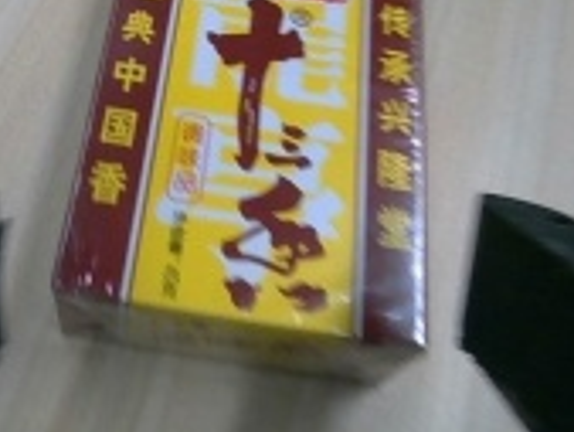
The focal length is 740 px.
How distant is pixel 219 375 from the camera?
0.440 ft

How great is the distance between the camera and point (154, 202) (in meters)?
0.11

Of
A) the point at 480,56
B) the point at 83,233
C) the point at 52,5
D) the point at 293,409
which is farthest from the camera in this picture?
the point at 480,56

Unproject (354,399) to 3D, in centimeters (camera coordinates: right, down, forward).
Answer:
(1.2, 3.3, 13.8)

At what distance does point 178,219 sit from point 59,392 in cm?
4.0

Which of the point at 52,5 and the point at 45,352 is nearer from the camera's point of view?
the point at 45,352

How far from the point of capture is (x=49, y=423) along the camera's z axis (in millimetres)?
123

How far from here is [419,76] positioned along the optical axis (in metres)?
0.13

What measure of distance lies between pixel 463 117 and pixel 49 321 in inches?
3.96

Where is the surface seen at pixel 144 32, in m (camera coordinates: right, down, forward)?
(-0.025, -0.032, 0.126)

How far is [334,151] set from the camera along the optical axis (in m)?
0.12

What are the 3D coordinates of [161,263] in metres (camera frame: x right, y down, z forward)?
(-0.019, 0.007, 0.111)

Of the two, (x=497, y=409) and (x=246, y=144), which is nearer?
(x=246, y=144)

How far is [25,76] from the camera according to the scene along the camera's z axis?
0.15 meters

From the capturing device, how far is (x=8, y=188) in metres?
0.14

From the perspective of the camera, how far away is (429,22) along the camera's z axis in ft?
0.59

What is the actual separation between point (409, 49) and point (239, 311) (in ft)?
0.19

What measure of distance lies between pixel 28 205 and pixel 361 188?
2.53 inches

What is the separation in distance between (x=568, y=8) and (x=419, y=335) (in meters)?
0.12

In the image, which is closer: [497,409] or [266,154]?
[266,154]

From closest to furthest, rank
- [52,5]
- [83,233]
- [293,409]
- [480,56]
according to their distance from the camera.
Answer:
1. [83,233]
2. [293,409]
3. [52,5]
4. [480,56]

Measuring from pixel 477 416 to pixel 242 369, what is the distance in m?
0.04

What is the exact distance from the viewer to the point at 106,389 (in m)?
0.13
